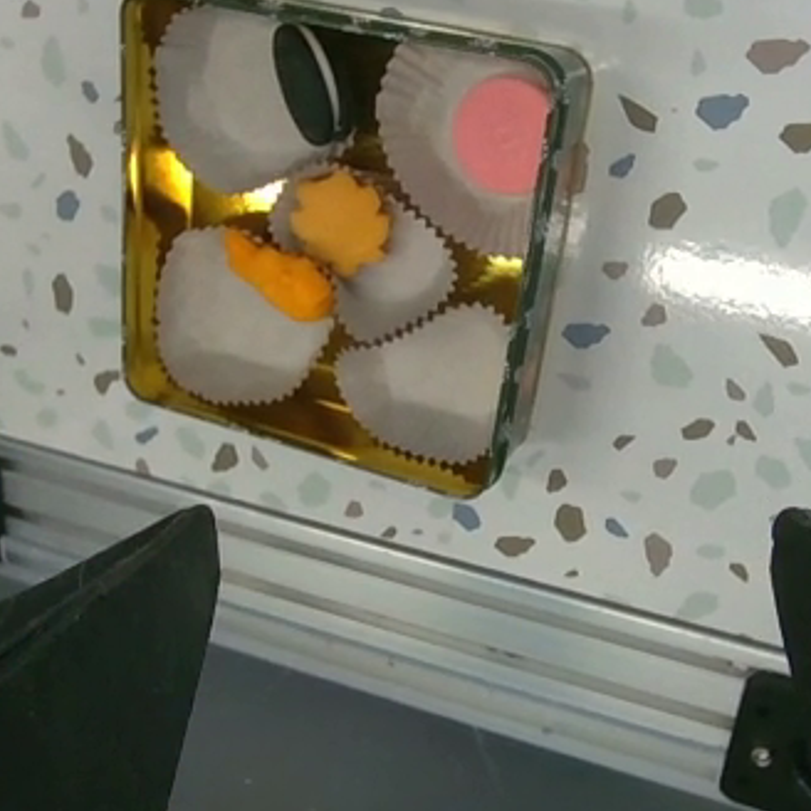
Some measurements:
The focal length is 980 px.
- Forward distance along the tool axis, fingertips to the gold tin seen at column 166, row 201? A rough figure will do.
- 25cm
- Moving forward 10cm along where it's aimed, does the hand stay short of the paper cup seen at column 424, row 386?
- yes
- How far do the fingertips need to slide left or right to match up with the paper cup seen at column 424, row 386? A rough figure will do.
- left: 3cm
